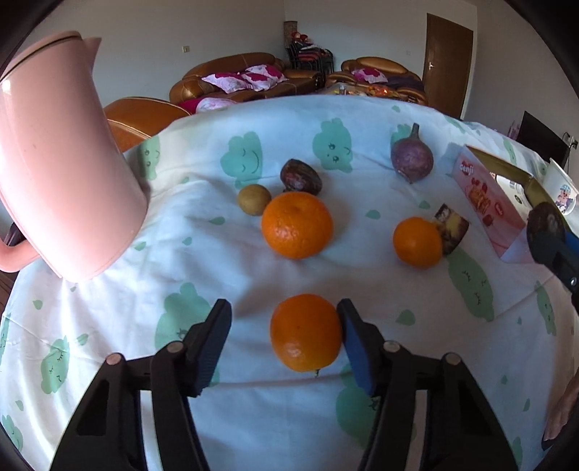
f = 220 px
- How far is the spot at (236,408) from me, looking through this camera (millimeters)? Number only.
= 92
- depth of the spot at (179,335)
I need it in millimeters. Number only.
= 117
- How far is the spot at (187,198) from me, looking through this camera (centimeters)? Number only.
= 19.3
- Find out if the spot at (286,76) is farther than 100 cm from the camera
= Yes
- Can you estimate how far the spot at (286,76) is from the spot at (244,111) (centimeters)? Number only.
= 328.8
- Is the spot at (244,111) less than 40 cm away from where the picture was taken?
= Yes
